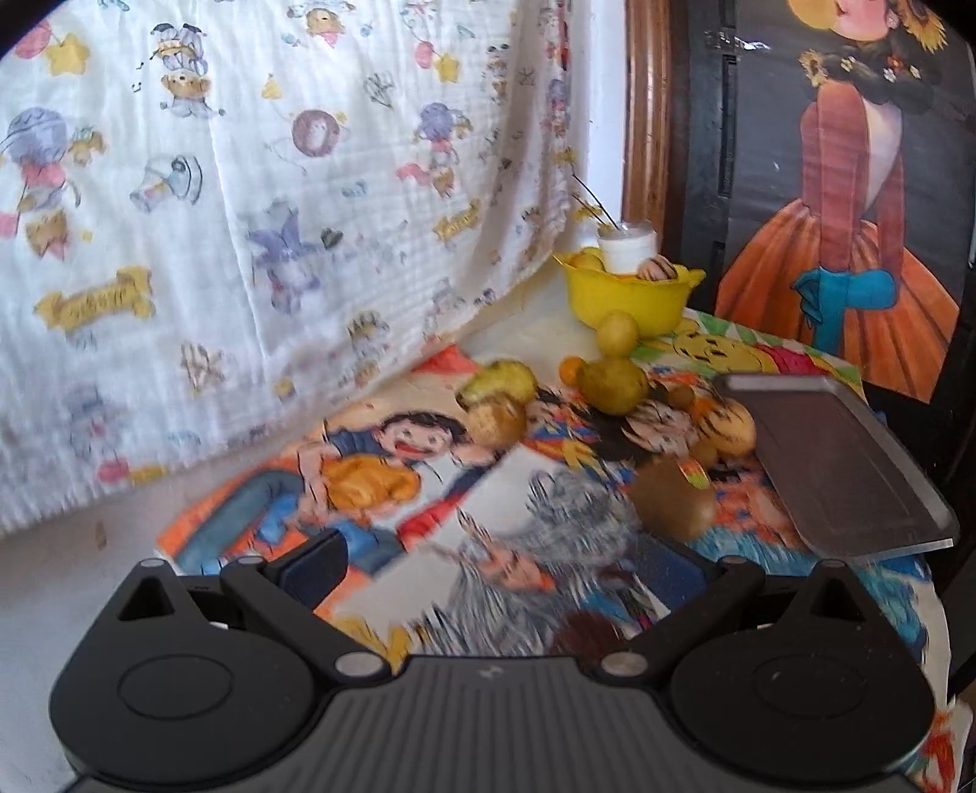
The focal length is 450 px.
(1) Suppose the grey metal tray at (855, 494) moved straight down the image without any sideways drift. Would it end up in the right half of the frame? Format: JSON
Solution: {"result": "yes"}
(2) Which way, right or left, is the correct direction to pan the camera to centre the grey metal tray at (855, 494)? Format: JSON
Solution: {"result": "right"}
